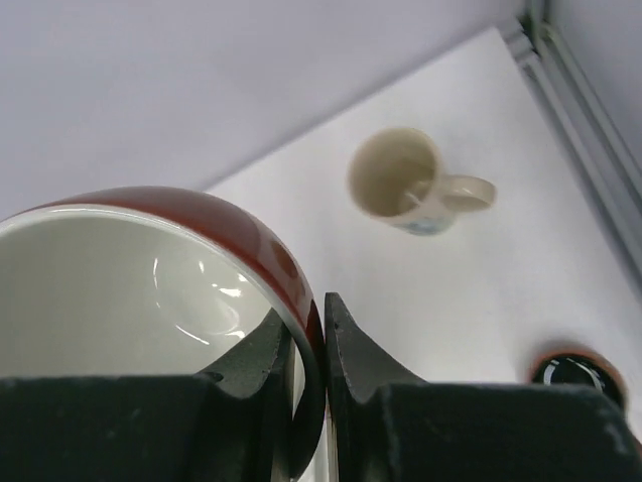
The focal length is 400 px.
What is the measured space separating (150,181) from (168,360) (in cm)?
54.5

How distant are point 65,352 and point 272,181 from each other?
506 millimetres

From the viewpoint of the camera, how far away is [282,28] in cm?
43.9

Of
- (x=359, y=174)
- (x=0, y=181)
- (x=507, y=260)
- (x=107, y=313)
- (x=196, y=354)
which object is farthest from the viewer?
(x=0, y=181)

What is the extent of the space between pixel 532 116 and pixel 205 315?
443mm

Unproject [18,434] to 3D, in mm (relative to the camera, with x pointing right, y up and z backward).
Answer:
(-24, -15, -31)

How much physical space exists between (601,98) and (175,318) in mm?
495

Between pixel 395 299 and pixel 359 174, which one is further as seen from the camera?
pixel 395 299

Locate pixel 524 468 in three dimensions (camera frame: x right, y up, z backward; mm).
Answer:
(15, -17, -29)

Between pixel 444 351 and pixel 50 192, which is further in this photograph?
pixel 50 192

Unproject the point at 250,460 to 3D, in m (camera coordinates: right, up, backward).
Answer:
(-0.010, -0.033, -0.058)

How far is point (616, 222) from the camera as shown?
0.400 metres

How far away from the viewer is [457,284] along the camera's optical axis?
1.526 feet

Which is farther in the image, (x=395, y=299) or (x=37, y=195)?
(x=37, y=195)

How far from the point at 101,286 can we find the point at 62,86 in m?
0.396

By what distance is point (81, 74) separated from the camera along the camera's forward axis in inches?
16.81

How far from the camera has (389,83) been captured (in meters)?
0.561

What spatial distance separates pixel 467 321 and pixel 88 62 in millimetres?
503

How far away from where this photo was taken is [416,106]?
530 mm

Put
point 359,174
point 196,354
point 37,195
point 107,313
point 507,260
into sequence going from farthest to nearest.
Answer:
point 37,195 → point 507,260 → point 359,174 → point 196,354 → point 107,313

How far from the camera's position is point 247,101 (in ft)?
1.749

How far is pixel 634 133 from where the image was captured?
0.399 metres

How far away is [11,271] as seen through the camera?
0.388ft
